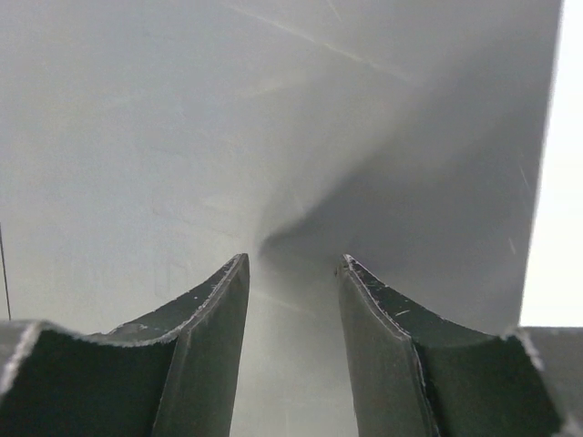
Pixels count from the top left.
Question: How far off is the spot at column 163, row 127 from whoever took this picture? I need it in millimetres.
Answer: 167 millimetres.

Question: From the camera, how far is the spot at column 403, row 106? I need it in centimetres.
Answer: 13.8 centimetres.

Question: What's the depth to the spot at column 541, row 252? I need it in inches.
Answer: 5.2 inches.

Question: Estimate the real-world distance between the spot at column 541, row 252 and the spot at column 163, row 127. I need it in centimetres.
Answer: 16.9 centimetres.

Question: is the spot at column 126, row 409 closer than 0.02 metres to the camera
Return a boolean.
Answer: False

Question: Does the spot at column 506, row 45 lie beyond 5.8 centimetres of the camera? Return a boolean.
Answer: True

